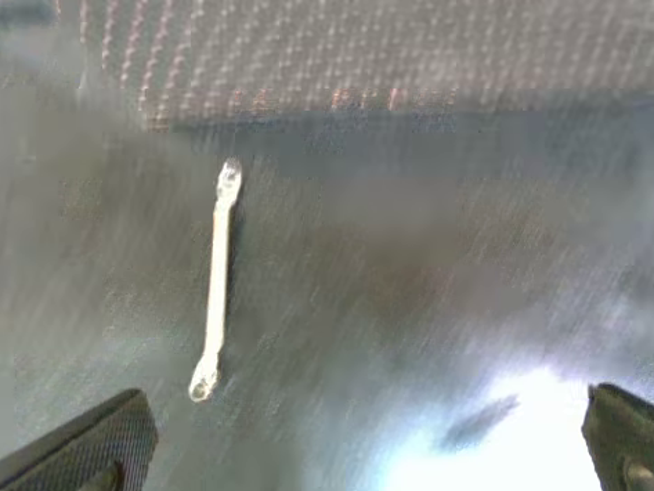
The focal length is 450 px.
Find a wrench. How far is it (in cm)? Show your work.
Pixel: (206, 375)
Edge pixels: (201, 400), (234, 160)
Apparent size = √((234 − 201)² + (400 − 160)²) = 242 px
Actual size ≈ 21.7 cm
Depth = focal length × actual size ÷ apparent size = 450 × 21.7 ÷ 242 = 40.4 cm
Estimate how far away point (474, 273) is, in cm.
35.3
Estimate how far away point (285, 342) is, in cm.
37.1
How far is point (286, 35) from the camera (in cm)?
34.3
